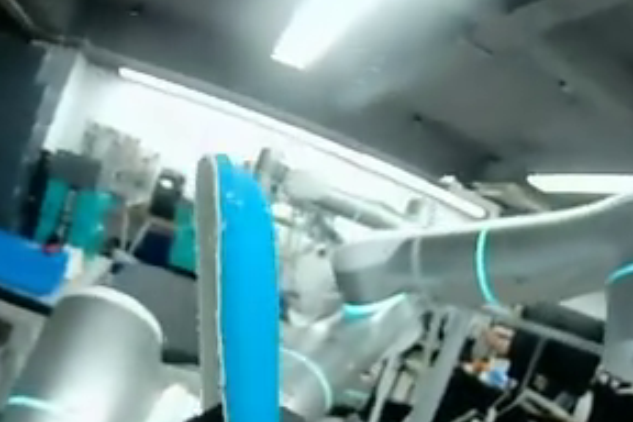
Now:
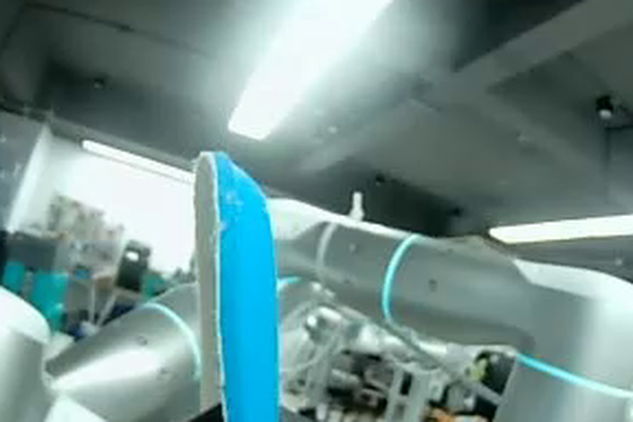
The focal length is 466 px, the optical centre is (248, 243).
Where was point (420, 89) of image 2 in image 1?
[469, 29]
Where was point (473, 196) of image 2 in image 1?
[512, 142]
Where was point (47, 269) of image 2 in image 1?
[91, 187]
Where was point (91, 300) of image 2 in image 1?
[123, 227]
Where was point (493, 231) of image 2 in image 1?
[531, 179]
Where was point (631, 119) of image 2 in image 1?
out of view
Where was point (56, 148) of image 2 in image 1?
[90, 75]
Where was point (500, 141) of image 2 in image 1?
[543, 89]
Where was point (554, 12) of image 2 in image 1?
out of view
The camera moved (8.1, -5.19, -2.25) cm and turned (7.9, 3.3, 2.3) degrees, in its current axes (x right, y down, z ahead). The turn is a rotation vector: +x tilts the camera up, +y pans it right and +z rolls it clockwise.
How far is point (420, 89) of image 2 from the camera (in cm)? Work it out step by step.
Match in image 1: (469, 29)
Lens distortion: too large to triangulate
Estimated depth ≈ 259.3 cm
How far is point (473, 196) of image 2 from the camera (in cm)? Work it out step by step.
Match in image 1: (512, 142)
Lens distortion: too large to triangulate
Estimated depth ≈ 410.0 cm
